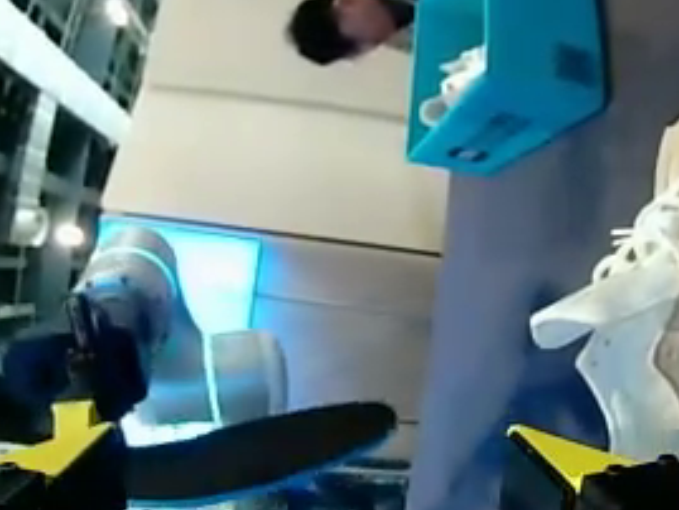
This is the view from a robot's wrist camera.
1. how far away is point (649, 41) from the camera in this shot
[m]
0.409 m
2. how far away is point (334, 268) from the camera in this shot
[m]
2.174 m
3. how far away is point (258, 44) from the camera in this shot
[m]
2.383 m
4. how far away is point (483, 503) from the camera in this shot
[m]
0.659 m
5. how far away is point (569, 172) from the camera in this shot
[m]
0.571 m
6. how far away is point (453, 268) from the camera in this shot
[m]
0.976 m
